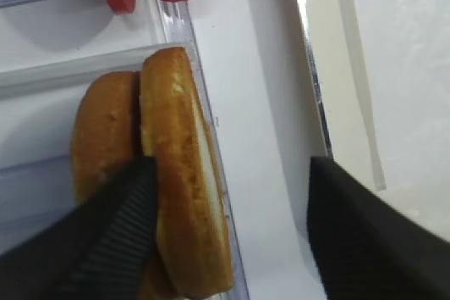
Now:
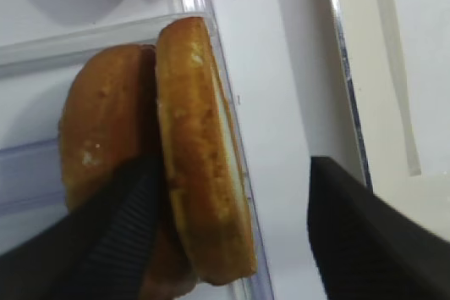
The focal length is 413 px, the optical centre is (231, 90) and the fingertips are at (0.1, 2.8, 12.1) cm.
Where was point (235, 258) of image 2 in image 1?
[212, 275]
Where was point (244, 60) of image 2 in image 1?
[222, 84]
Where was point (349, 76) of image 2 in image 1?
[320, 100]
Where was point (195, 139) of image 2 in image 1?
[176, 164]
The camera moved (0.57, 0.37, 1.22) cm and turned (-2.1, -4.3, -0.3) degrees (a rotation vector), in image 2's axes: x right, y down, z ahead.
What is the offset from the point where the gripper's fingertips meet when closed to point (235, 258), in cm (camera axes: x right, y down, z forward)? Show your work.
In image 1: (212, 275)
Lens distortion: small
Without the rotation = (212, 275) rotated by (2.1, 4.3, 0.3) degrees = (242, 257)
Disparity in x = 242 − 235 = 7 px, too small to triangulate
Depth ≈ 11.8 cm
Right of the camera = (x − centre x) × depth / focal length = (235 − 231) × 11.8 / 413 = 0.1 cm
Down from the camera = (y − centre y) × depth / focal length = (258 − 90) × 11.8 / 413 = 4.8 cm
Offset = (right, down, depth) − fingertips = (0.1, 4.8, 11.8) − (0.1, 2.8, 12.1) = (0.0, 2.0, -0.3) cm
Between the fingers? maybe
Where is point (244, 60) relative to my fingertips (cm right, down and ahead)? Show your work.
In image 1: (222, 84)
Lens distortion: small
Without the rotation = (222, 84) rotated by (2.1, 4.3, 0.3) degrees = (253, 69)
Disparity in x = 253 − 244 = 9 px, too small to triangulate
Depth ≈ 21.7 cm
Right of the camera = (x − centre x) × depth / focal length = (244 − 231) × 21.7 / 413 = 0.7 cm
Down from the camera = (y − centre y) × depth / focal length = (60 − 90) × 21.7 / 413 = -1.6 cm
Offset = (right, down, depth) − fingertips = (0.7, -1.6, 21.7) − (0.1, 2.8, 12.1) = (0.6, -4.4, 9.6) cm
Between the fingers? no
